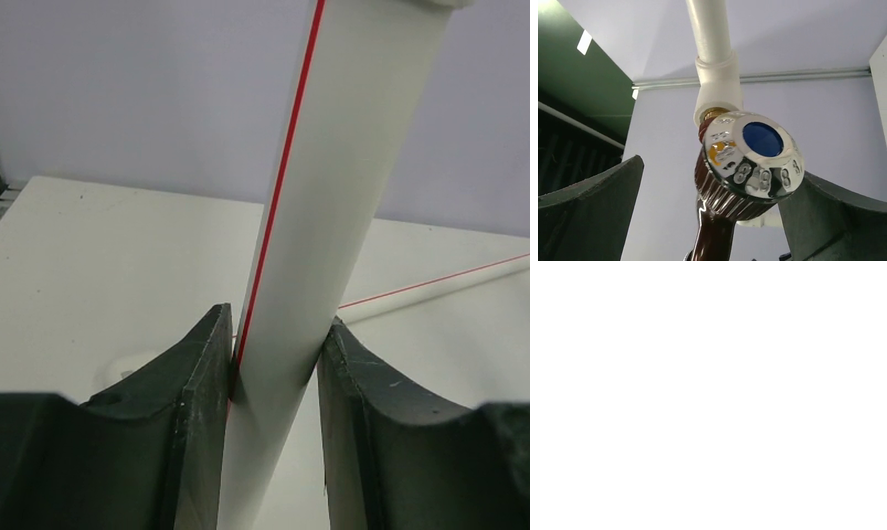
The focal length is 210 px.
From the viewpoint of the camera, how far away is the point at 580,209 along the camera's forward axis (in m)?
0.08

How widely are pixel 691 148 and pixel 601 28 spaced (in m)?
0.52

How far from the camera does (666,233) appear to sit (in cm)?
74.8

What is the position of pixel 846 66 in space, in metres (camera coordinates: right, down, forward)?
(0.487, -0.238, 0.765)

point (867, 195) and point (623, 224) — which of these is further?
point (867, 195)

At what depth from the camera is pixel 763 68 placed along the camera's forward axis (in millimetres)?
815

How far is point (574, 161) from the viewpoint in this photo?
2011mm

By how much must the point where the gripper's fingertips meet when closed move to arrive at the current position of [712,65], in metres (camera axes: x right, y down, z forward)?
(0.004, -0.070, 0.009)

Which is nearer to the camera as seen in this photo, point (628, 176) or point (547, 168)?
point (628, 176)

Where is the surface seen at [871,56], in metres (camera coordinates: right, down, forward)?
(0.528, -0.250, 0.698)

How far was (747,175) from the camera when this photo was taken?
0.08m

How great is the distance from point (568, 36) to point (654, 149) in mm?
758

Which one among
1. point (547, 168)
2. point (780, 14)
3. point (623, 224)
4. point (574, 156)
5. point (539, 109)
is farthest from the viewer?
point (574, 156)

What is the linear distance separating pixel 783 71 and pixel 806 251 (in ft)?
2.67

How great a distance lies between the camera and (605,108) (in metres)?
1.75

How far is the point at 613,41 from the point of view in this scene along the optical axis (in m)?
0.75

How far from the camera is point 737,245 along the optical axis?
68.4 cm

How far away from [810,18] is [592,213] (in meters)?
0.70

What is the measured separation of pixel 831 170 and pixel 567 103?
74.96 inches

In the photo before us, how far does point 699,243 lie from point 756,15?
64.5 centimetres

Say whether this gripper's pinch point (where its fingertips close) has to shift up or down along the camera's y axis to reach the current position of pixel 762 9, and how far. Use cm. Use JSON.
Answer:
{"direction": "up", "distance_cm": 35.9}

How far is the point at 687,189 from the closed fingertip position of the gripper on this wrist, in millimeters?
670

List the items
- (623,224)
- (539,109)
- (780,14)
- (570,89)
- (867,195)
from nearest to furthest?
(623,224) → (780,14) → (867,195) → (570,89) → (539,109)

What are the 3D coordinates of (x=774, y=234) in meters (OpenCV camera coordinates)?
(0.196, 0.325, 0.670)

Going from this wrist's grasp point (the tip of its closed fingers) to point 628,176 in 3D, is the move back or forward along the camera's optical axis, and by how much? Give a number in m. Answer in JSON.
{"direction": "back", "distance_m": 0.027}

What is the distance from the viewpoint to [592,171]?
2.20 m

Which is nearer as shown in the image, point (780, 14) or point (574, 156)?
point (780, 14)
